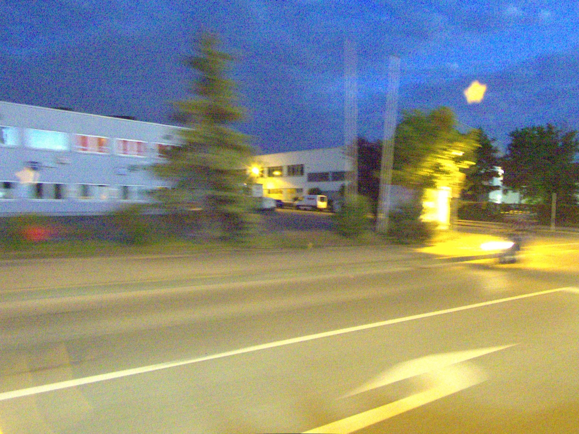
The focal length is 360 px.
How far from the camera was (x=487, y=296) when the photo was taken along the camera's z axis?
6.63 meters

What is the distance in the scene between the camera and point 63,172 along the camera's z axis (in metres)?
23.6

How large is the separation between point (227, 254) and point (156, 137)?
20.2 meters

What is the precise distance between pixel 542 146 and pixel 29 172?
5132cm

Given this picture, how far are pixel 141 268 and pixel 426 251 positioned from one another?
9339 mm

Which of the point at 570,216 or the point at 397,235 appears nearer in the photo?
the point at 397,235

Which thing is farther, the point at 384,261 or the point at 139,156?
the point at 139,156

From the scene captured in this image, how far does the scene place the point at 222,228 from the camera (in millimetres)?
11394

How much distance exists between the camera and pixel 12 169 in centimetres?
2196

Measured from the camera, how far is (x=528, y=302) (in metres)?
6.09

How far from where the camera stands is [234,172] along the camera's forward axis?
33.0 feet

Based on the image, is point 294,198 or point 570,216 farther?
point 294,198

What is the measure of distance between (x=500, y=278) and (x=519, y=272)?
4.25 feet

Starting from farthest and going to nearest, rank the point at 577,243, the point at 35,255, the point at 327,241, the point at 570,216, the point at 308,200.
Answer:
the point at 308,200 → the point at 570,216 → the point at 577,243 → the point at 327,241 → the point at 35,255

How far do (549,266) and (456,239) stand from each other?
639 cm

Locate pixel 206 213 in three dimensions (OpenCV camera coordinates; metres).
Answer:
(-2.31, -0.10, 10.08)

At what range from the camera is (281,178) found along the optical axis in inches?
2644

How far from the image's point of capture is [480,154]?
4159 centimetres

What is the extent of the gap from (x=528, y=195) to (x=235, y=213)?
40.3 metres

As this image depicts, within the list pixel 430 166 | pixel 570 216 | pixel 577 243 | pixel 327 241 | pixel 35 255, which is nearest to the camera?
pixel 35 255

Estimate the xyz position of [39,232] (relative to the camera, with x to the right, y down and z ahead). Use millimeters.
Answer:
(-5582, 329, 8140)

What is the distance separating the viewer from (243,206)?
10.4 meters

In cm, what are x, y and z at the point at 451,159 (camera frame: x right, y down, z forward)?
(679, -231, 1476)
